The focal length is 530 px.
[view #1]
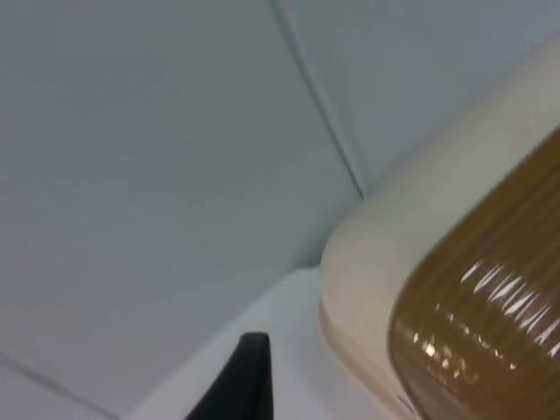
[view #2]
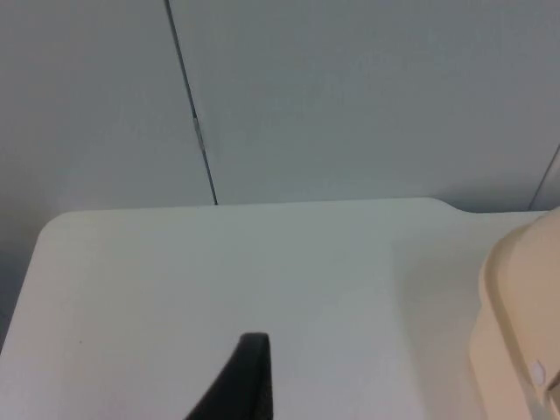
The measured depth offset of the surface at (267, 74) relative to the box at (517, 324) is 10.5 cm.
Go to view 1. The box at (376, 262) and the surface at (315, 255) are 37.1 cm apart.
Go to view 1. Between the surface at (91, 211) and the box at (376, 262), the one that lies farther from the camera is the surface at (91, 211).
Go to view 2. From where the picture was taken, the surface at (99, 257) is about 63.6 cm away.
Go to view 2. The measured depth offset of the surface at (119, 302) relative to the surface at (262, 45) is 10.9 cm.
